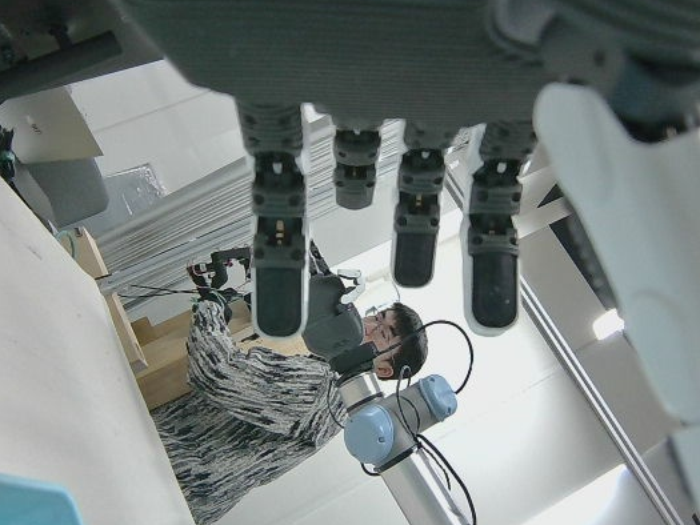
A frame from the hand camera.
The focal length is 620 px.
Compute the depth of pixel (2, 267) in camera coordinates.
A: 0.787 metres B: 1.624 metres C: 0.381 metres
A
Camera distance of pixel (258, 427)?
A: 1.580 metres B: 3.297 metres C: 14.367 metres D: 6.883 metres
A
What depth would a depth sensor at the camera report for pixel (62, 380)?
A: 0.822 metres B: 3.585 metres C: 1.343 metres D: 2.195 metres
A
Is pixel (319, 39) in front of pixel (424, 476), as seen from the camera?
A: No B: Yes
B
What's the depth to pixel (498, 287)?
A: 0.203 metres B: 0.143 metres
A
